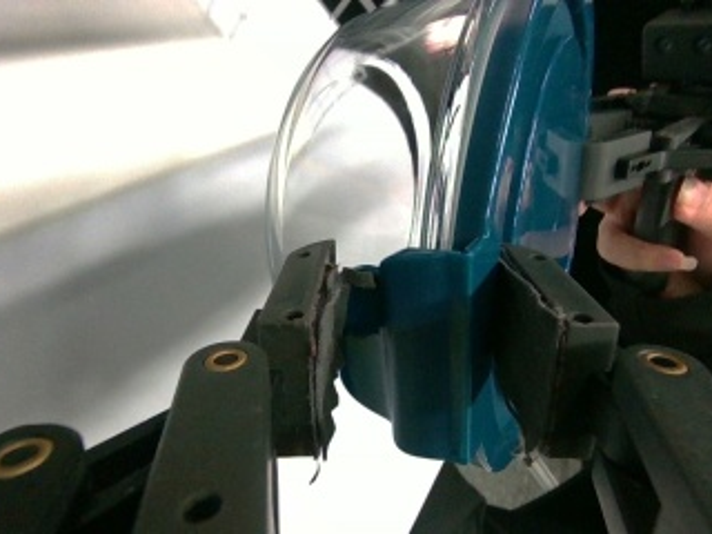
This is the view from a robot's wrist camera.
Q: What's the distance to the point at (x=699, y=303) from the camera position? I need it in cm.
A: 28.2cm
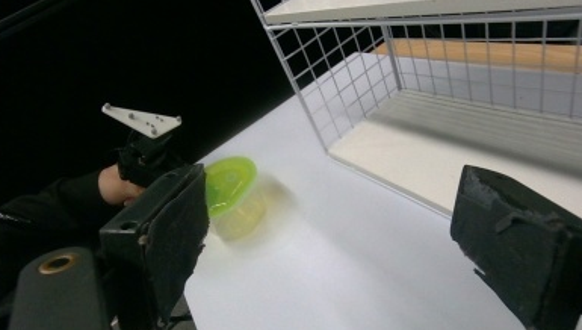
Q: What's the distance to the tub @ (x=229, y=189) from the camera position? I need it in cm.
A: 39.2cm
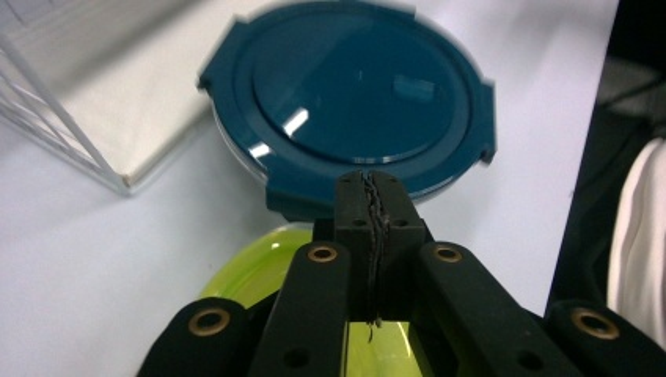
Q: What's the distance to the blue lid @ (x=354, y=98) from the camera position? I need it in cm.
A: 16.7cm
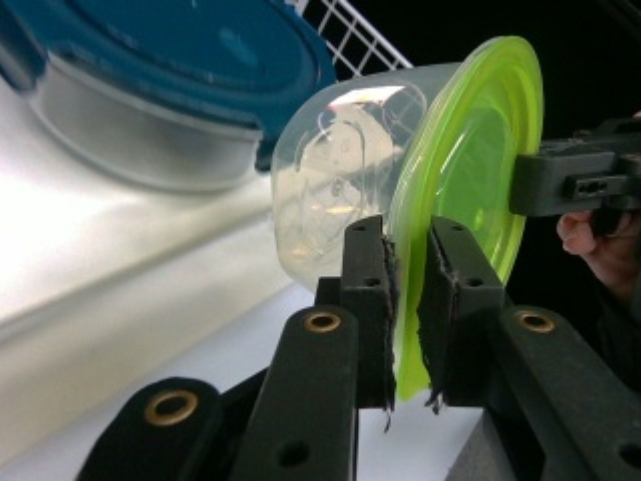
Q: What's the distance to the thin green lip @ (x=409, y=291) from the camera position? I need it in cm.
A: 10.5cm
